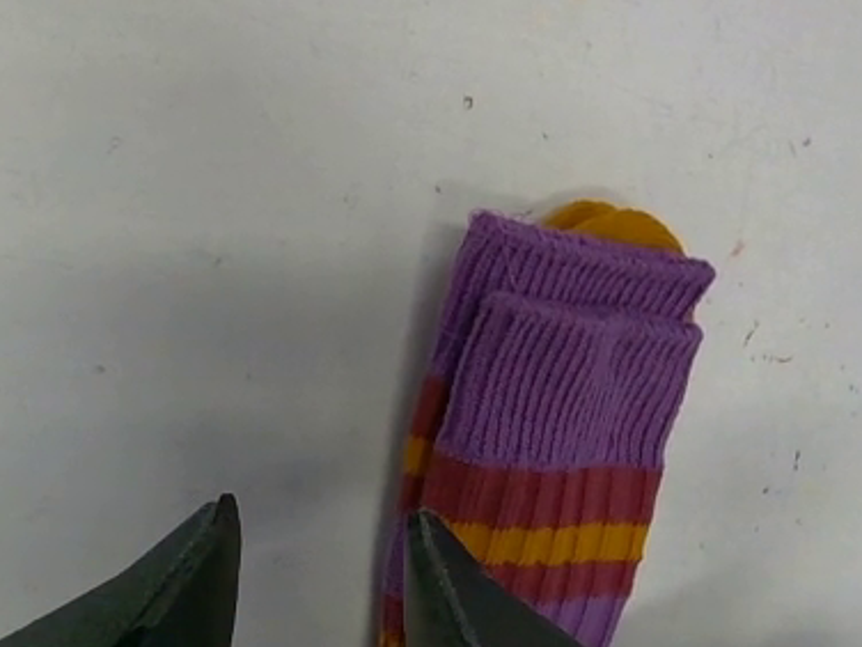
> In the photo, does the sock at (533, 262) appear to the left of the hand? Write 1 for yes and 0 for no.
0
> how far ahead along the gripper direction is the sock at (533, 262)
In m, please. Leave out the unit.
0.080
